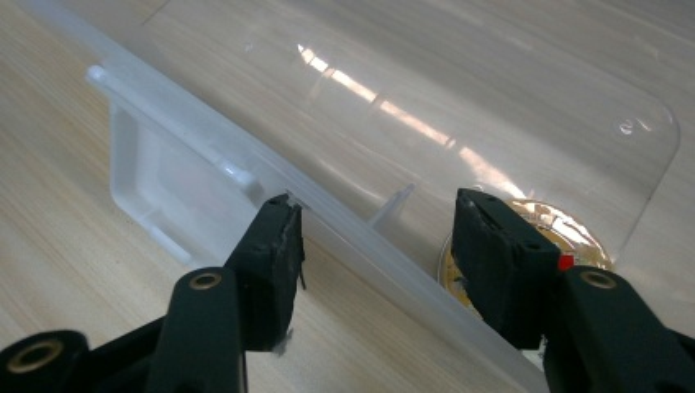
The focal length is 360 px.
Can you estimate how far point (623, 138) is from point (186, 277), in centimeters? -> 22.4cm
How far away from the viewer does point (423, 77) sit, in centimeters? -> 20.9cm
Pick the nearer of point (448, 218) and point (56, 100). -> point (448, 218)
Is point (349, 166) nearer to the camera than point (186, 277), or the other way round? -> point (186, 277)
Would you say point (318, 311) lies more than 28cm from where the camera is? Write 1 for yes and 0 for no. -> 0
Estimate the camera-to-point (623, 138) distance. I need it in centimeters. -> 19.1cm
